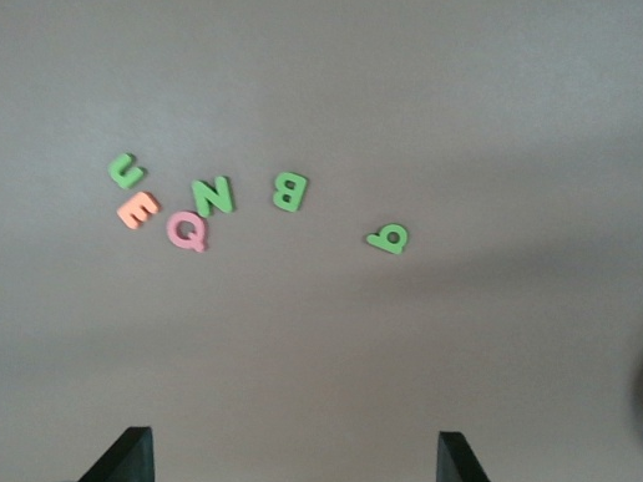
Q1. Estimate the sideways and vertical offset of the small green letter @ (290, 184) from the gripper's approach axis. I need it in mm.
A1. 21 millimetres left, then 115 millimetres up

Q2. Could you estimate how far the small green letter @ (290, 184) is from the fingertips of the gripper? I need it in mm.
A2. 291 millimetres

